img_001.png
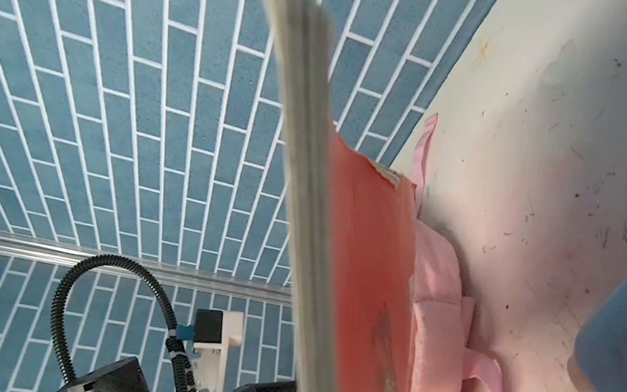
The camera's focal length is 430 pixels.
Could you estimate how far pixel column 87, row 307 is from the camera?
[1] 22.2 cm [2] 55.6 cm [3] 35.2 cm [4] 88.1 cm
[4] 88.1 cm
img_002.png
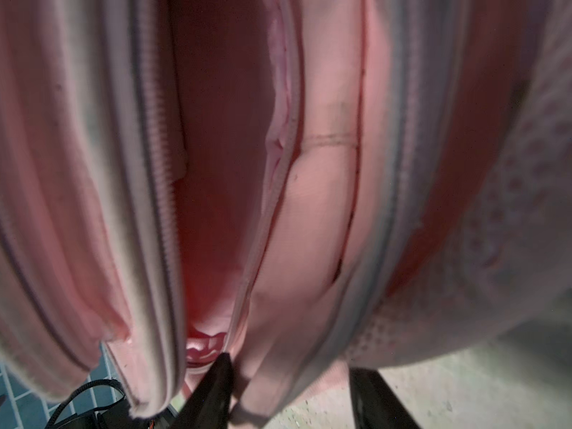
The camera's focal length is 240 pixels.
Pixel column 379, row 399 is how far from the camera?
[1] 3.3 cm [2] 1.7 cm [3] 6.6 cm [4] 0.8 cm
[3] 6.6 cm
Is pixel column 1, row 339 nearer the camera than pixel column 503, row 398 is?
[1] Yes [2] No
[1] Yes
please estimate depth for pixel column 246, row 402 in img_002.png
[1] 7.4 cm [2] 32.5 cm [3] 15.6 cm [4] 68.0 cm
[1] 7.4 cm
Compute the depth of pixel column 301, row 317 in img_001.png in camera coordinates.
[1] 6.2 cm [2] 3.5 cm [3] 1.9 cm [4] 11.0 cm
[1] 6.2 cm
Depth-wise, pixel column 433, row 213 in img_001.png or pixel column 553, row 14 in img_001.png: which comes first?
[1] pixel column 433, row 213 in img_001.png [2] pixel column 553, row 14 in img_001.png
[2] pixel column 553, row 14 in img_001.png
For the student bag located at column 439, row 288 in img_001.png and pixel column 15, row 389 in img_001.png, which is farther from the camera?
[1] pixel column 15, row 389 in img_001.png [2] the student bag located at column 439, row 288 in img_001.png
[1] pixel column 15, row 389 in img_001.png
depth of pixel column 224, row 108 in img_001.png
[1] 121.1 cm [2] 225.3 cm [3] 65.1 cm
[3] 65.1 cm
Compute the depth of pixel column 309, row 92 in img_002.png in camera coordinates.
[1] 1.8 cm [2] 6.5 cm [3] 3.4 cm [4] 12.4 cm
[2] 6.5 cm
